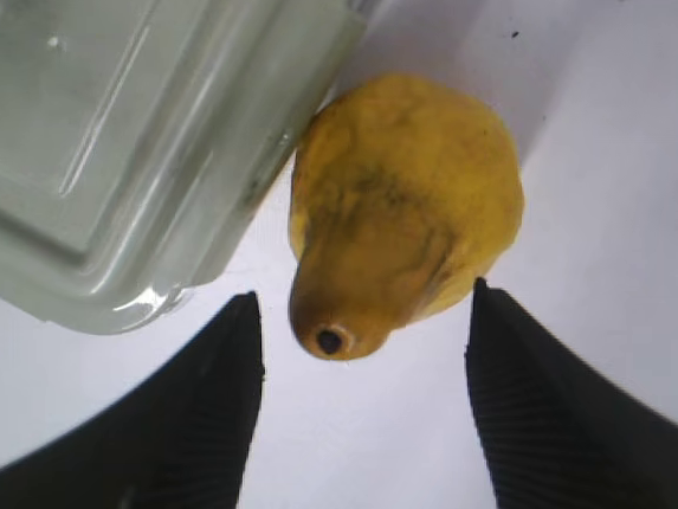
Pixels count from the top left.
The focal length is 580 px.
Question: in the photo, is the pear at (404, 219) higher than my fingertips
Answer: Yes.

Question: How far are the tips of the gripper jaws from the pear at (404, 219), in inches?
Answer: 1 inch.

